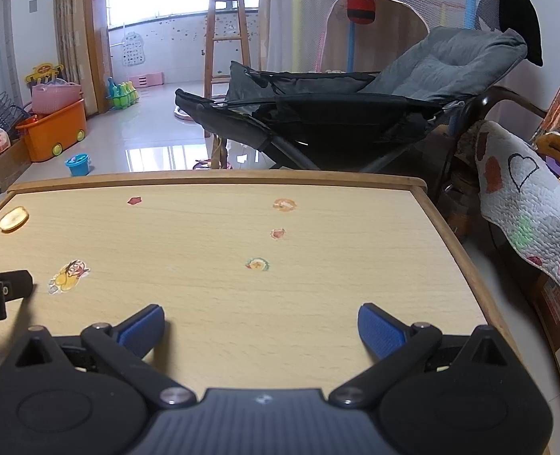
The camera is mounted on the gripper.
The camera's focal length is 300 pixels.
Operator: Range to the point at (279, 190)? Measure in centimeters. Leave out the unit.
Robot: 26.9
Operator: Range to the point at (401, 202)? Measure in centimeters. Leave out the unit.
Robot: 26.4
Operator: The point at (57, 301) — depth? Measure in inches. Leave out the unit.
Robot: 6.0
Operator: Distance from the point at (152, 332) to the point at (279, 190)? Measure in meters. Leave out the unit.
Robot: 0.186
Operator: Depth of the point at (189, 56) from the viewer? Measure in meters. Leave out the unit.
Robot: 3.393
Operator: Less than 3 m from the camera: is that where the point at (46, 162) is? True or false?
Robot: True
